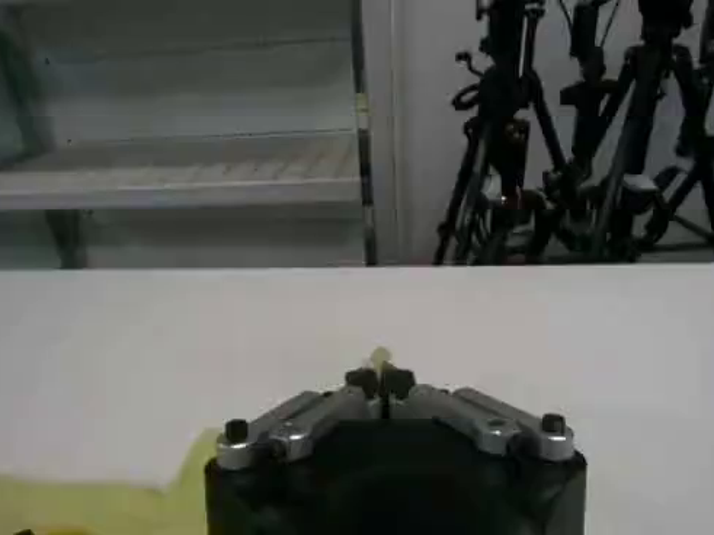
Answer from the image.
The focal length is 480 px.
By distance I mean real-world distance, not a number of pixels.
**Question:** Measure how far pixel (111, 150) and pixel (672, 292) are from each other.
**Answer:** Just about 122.5 centimeters.

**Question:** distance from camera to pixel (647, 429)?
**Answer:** 24.5 centimeters, roughly.

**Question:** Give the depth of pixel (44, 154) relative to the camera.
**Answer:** About 124.0 centimeters.

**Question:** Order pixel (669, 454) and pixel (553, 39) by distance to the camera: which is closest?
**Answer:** Pixel (669, 454) is closer.

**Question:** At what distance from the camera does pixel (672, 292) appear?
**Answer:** The depth is 35.4 centimeters.

